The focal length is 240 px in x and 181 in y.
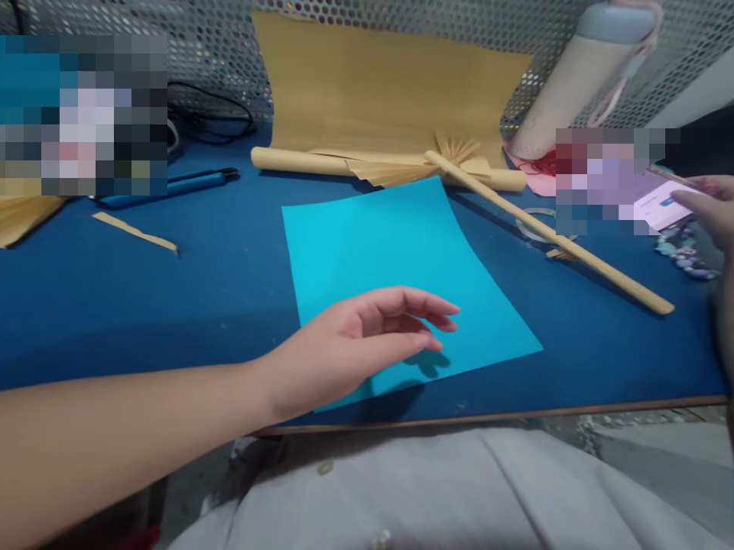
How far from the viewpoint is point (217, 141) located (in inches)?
16.36

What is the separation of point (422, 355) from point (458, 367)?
0.110 ft

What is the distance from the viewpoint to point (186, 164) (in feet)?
1.234

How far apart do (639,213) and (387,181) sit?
37.0 centimetres

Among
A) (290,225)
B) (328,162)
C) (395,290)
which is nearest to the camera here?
(395,290)

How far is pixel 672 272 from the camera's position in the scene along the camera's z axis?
0.272m

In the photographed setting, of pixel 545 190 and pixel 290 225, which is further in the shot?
pixel 545 190

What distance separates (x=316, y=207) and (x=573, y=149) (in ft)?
1.278

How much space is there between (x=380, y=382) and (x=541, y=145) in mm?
544

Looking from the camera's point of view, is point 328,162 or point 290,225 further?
point 328,162

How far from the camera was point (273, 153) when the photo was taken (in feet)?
1.144

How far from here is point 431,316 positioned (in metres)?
0.173

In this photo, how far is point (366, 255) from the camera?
0.262 m

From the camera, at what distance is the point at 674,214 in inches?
11.12

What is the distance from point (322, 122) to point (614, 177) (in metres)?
0.445

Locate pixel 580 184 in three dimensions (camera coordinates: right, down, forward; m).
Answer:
(0.311, -0.175, 0.319)

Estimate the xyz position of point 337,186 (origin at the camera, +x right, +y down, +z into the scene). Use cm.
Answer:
(-4.1, -16.7, 35.2)

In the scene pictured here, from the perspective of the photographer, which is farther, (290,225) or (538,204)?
(538,204)

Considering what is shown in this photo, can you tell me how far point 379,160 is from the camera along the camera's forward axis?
13.69 inches

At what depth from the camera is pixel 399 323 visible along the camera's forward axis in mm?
187

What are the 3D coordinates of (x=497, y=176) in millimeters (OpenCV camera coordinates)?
(195, -194, 339)

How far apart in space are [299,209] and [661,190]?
493 millimetres

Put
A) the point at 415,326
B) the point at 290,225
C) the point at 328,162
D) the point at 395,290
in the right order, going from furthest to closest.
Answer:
the point at 328,162 → the point at 290,225 → the point at 415,326 → the point at 395,290
